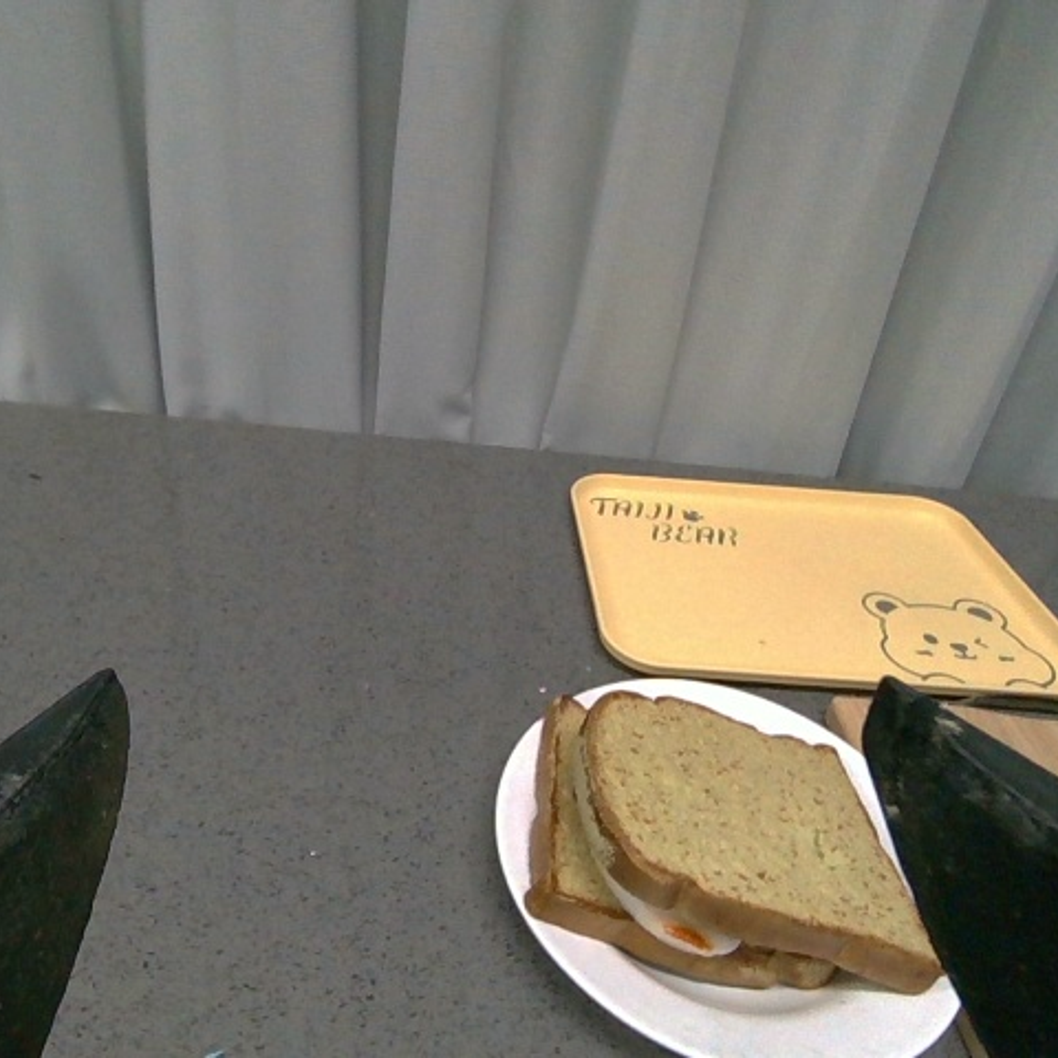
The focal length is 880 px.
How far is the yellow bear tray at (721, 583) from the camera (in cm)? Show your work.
Actual size ≈ 31.6 cm
Edges: (586, 571), (1043, 603)
Size in pixels = √((1043 - 586)² + (603 - 571)²) = 458 px
Depth = focal length × actual size / size in pixels = 880 × 31.6 / 458 = 60.7 cm
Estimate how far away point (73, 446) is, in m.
0.717
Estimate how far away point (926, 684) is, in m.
0.522
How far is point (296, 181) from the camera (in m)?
0.648
